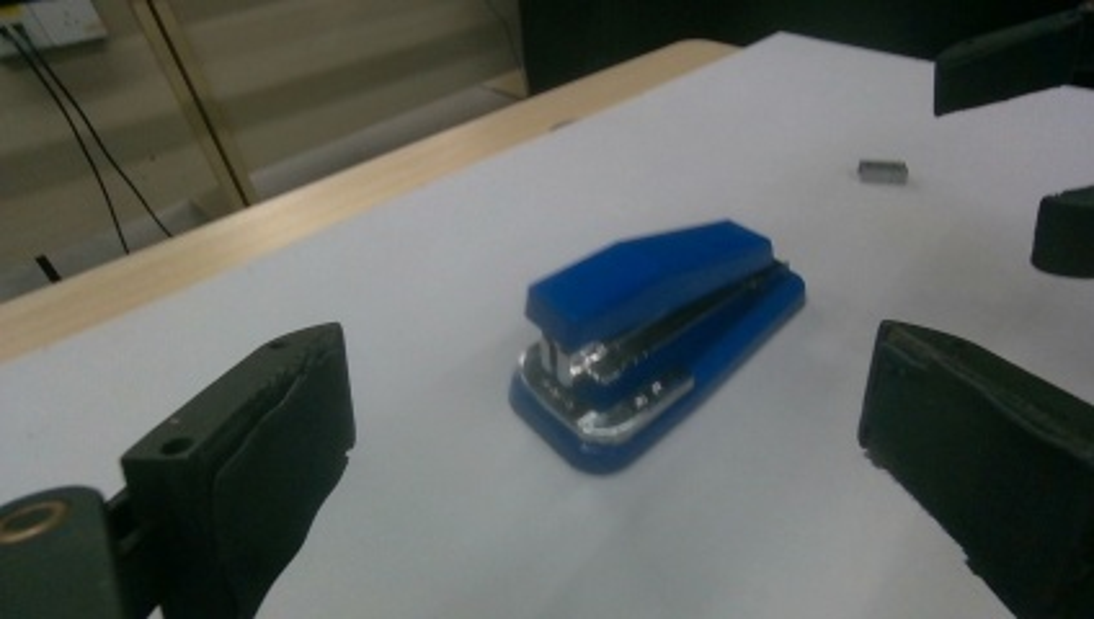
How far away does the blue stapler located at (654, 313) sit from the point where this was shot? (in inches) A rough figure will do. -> roughly 7in
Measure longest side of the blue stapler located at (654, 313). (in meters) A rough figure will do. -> roughly 0.11m
